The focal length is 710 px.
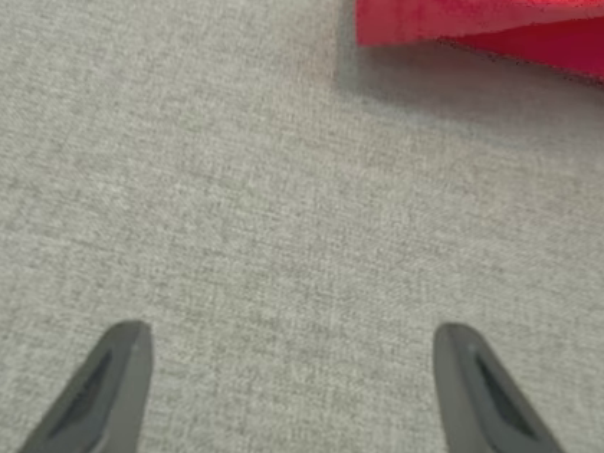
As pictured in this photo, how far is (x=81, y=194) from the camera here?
0.155 meters

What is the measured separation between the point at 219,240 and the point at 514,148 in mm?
97

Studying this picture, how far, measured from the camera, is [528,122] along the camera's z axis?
217 mm

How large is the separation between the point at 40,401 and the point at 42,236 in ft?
0.126

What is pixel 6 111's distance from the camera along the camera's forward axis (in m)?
0.168

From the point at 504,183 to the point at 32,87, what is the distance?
125mm

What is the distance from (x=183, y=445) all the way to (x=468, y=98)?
0.468ft

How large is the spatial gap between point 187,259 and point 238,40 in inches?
3.37

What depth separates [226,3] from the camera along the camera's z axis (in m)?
0.224

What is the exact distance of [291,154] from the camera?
0.595 ft

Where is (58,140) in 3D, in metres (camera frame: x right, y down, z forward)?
(-0.057, -0.020, 0.165)

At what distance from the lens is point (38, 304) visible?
0.441ft

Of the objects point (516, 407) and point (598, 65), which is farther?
point (598, 65)

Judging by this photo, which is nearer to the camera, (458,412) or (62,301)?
(458,412)

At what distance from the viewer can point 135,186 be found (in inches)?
6.33

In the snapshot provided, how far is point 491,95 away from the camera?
223 millimetres

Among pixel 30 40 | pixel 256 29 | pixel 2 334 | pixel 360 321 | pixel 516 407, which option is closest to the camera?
pixel 516 407

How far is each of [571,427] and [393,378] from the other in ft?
0.129

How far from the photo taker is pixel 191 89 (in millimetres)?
189

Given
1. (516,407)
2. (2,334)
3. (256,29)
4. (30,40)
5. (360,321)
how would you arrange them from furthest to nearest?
(256,29), (30,40), (360,321), (2,334), (516,407)

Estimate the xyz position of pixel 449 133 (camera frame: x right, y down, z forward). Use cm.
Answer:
(4.1, -2.6, 20.4)

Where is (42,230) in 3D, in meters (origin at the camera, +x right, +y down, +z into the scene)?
(-0.055, 0.001, 0.146)

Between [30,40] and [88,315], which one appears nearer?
[88,315]
